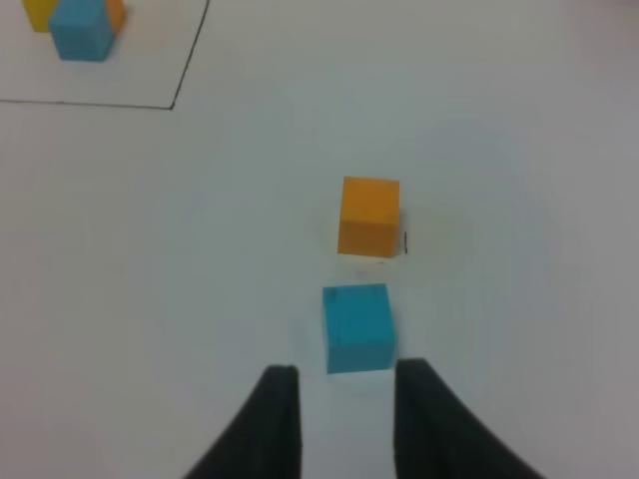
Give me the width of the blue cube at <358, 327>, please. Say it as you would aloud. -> four centimetres
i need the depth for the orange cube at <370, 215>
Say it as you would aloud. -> forty-one centimetres
